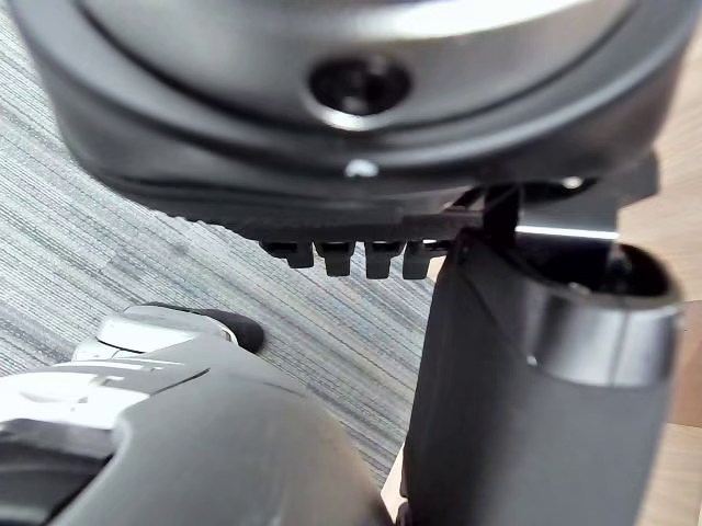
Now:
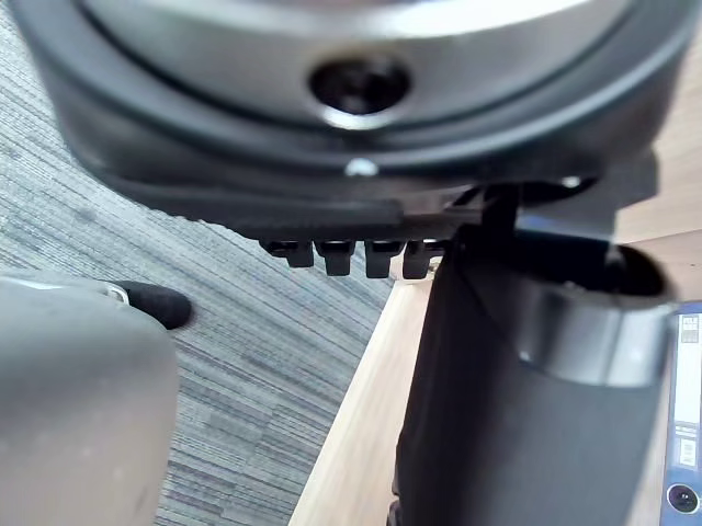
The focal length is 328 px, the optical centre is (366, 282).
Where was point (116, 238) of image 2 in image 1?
[204, 269]
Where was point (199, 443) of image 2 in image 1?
hidden
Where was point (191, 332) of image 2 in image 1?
[262, 360]
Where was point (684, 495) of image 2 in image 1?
out of view
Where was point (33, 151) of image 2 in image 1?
hidden
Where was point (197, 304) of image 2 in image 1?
[269, 332]
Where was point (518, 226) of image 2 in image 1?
on the gripper
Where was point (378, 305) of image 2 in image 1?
hidden
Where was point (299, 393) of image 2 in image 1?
[360, 429]
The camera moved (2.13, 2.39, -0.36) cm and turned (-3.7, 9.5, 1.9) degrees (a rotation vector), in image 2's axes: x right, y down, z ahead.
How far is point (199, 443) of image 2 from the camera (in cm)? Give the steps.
Same point in image 1: hidden, so can't triangulate
Depth by eye ≈ 53.9 cm
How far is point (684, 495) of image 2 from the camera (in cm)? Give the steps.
Same point in image 1: out of view, so can't triangulate
Depth by eye ≈ 31.5 cm
